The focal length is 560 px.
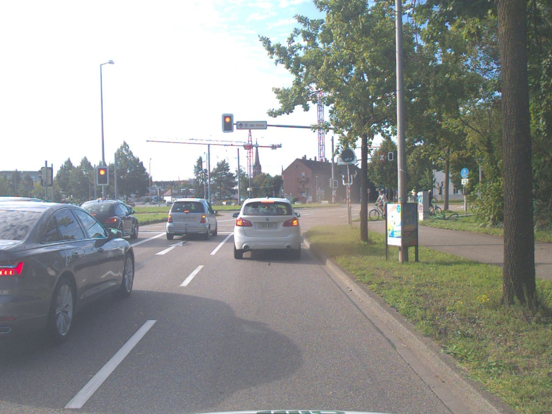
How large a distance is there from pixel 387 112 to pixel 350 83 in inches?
56.7

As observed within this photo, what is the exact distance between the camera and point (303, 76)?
1580cm

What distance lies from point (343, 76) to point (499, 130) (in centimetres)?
671

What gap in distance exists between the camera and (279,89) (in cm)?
1895

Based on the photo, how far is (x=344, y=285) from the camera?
10069 millimetres

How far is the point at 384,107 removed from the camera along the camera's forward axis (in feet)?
51.7

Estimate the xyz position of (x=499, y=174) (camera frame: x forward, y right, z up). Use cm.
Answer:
(1918, 769, 105)

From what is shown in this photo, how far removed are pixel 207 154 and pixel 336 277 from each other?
3573 centimetres

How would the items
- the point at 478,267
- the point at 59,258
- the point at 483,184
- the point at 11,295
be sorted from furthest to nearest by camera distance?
the point at 483,184 → the point at 478,267 → the point at 59,258 → the point at 11,295

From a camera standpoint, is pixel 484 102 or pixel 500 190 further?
pixel 500 190

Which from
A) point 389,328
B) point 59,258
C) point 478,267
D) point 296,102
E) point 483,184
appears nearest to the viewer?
point 59,258

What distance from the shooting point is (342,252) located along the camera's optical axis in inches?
558

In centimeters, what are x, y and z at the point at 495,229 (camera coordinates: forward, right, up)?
(1894, 745, -71)

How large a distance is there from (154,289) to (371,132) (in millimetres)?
8848

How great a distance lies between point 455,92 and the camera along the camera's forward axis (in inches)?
536

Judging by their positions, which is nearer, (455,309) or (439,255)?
(455,309)

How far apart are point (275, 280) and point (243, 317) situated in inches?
134

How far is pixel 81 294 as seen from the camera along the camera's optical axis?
6.71 m

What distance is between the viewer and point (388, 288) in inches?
338

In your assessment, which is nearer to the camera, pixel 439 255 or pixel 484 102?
pixel 439 255

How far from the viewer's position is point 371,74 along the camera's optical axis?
1466 cm

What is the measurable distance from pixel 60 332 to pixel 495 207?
54.3 feet

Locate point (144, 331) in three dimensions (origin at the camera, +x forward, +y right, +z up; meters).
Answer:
(6.56, -1.56, -1.40)
